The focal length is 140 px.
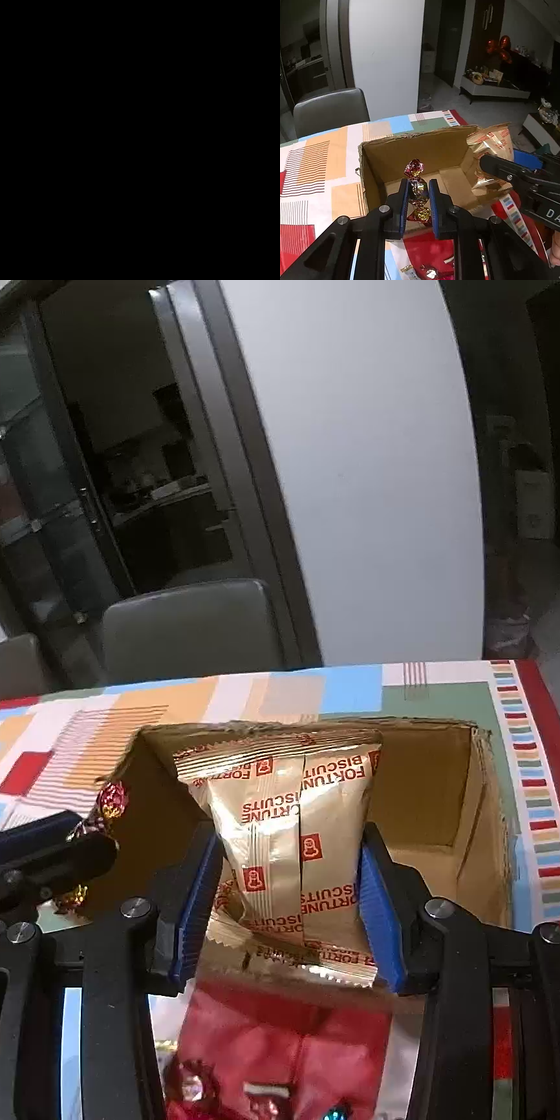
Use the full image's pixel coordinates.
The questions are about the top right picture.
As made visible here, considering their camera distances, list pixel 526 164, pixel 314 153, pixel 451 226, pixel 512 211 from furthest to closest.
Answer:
pixel 314 153
pixel 512 211
pixel 526 164
pixel 451 226

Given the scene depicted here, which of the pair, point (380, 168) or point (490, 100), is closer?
point (380, 168)

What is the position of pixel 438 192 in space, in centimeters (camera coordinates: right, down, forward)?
(1.4, 3.9, 9.7)

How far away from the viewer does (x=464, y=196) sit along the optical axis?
0.999 ft

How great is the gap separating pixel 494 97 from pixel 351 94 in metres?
2.633

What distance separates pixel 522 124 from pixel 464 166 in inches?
94.18

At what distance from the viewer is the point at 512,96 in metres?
2.374

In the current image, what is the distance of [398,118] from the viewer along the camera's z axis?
523 millimetres

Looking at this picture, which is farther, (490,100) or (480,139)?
(490,100)

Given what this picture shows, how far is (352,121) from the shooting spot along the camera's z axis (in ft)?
1.719

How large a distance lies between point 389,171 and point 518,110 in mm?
3073

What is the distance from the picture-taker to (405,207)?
8.1 centimetres

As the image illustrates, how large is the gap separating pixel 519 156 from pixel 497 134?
0.040 m

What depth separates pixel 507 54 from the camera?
168.9cm

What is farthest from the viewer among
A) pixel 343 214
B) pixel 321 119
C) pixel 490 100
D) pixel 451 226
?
pixel 490 100

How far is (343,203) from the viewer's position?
0.273 m

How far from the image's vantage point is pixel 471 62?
2.018m

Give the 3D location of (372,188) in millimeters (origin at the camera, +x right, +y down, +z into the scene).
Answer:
(-83, 86, 223)

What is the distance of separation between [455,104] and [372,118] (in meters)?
1.359

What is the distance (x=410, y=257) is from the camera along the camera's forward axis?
0.204 m

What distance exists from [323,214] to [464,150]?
388 millimetres

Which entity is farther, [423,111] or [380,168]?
[423,111]

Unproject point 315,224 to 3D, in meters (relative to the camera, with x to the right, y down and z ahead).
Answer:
(-0.256, 0.202, 0.216)
